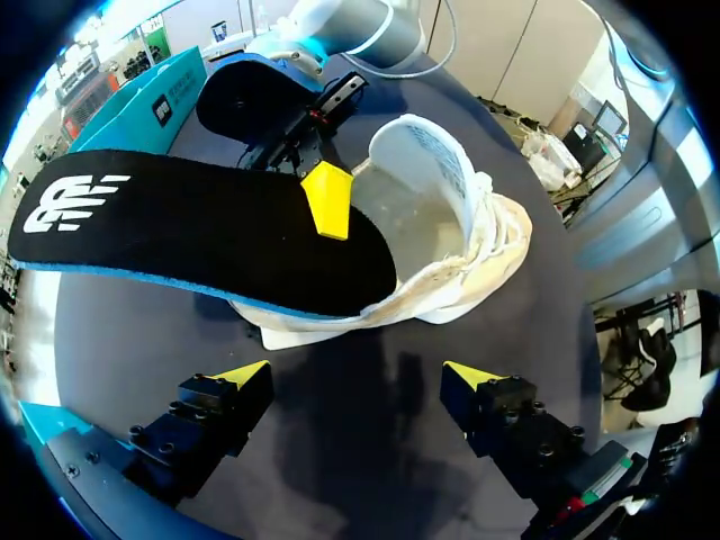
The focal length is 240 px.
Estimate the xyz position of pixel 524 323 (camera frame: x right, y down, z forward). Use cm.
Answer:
(18.5, 5.3, 21.4)

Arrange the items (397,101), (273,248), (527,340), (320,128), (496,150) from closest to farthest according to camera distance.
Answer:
(273,248) → (320,128) → (527,340) → (496,150) → (397,101)

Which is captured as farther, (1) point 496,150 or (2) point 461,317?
(1) point 496,150

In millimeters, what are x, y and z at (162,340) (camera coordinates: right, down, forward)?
(-208, 69, 183)

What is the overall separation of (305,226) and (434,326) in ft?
0.505

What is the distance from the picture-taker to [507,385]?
66 millimetres

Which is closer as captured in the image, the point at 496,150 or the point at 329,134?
the point at 329,134

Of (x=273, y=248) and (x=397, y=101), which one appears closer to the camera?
(x=273, y=248)

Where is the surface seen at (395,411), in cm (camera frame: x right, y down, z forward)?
(3.2, 11.8, 18.1)

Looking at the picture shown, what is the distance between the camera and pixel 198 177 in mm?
77

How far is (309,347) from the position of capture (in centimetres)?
19.6

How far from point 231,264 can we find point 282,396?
147 millimetres

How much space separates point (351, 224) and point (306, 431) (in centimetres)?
17.2

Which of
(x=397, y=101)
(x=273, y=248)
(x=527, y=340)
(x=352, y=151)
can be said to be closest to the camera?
(x=273, y=248)

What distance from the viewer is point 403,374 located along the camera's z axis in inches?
7.59

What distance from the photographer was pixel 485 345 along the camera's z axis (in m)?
0.204

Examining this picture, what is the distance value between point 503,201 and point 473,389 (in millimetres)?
175

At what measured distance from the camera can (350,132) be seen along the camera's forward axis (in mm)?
296

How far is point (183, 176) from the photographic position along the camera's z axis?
0.072 meters

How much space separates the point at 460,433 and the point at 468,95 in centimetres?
62.7

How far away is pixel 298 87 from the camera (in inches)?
4.91

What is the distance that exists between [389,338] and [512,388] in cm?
14.3

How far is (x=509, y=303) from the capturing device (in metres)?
0.221
